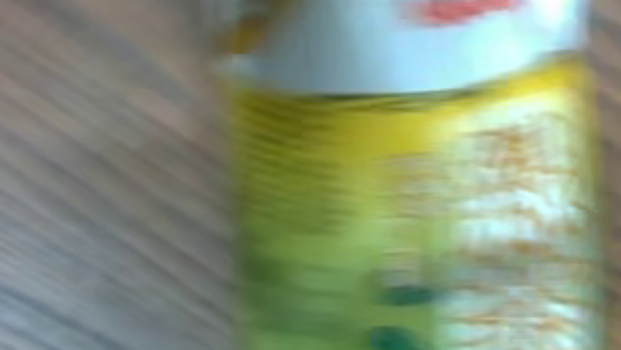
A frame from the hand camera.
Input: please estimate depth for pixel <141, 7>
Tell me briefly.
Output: About 5.8 inches from the camera.
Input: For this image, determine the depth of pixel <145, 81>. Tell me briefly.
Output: 5.9 inches or so.
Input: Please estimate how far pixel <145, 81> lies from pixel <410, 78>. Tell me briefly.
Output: Just about 2.3 inches.
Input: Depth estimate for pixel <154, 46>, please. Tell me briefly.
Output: Maybe 5.9 inches.
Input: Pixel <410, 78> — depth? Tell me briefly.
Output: Roughly 4.9 inches from the viewpoint.
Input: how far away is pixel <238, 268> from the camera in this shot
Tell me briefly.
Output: Approximately 6.4 inches.
